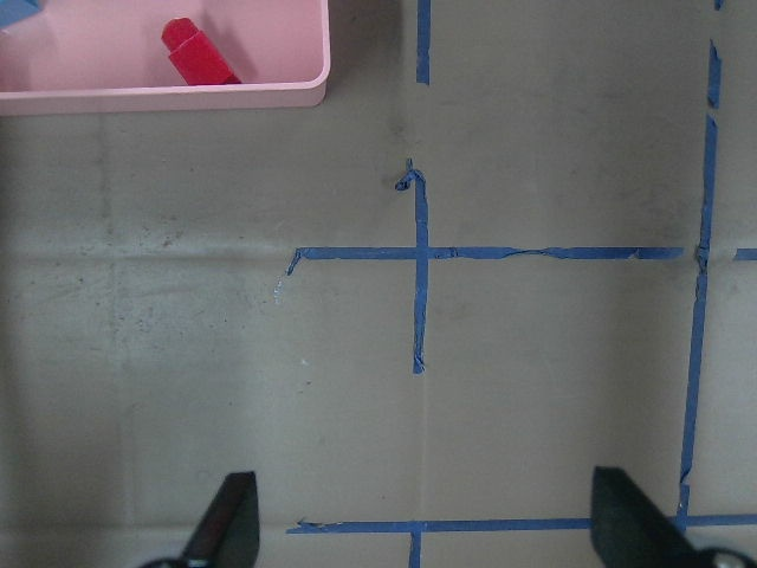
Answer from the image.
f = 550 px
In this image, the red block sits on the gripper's left.
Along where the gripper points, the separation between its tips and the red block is 10 inches.
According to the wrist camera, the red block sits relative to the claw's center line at 8 inches up.
